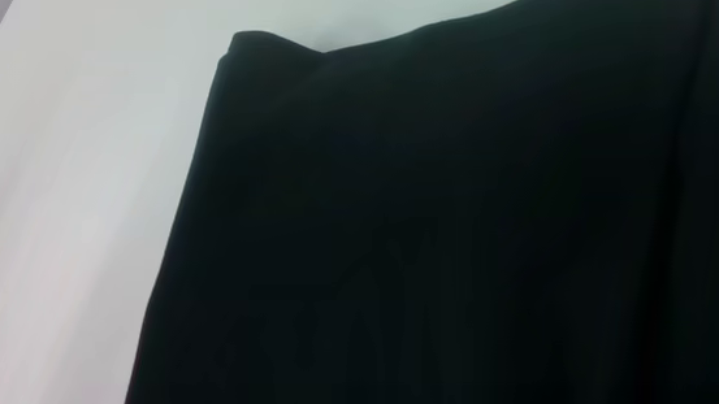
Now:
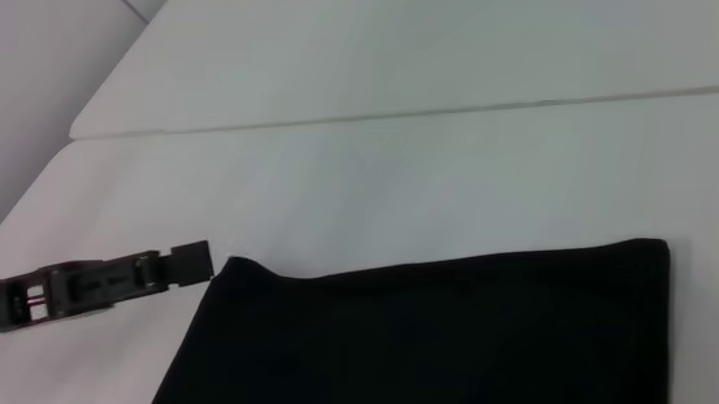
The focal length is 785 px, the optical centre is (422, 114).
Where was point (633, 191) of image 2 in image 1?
out of view
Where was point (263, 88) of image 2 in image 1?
out of view
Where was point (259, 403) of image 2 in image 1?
[350, 192]
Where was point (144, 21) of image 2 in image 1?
out of view
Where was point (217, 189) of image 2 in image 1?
out of view
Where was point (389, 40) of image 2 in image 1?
out of view
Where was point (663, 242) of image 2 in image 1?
out of view
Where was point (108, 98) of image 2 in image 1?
out of view
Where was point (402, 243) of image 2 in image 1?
out of view
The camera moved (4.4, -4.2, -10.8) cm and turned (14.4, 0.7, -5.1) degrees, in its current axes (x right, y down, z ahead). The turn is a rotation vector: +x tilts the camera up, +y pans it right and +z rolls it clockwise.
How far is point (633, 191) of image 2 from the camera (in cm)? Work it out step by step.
Match in image 1: out of view, so can't triangulate
Depth by eye ≈ 37.2 cm
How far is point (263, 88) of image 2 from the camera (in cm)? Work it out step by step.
Match in image 1: out of view, so can't triangulate
Depth by eye ≈ 65.3 cm
